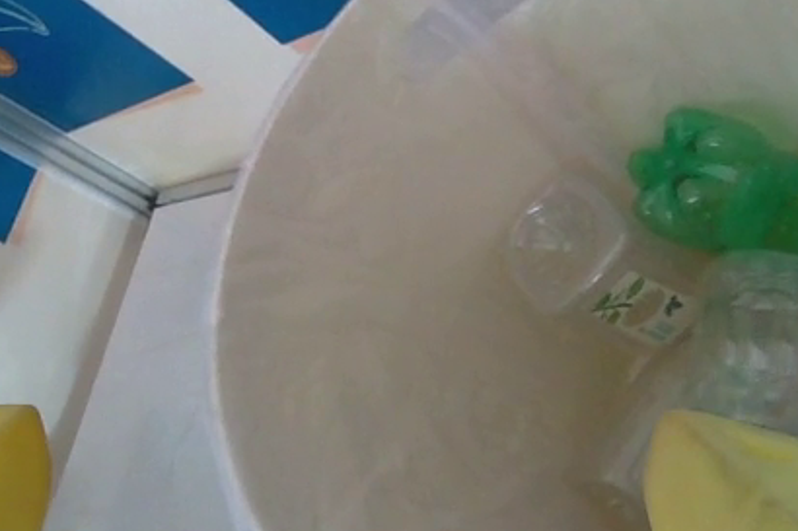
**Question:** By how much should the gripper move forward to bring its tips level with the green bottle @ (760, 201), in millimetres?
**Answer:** 218 mm

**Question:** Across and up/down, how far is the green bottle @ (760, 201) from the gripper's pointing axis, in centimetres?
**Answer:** right 17.8 cm; down 8.6 cm

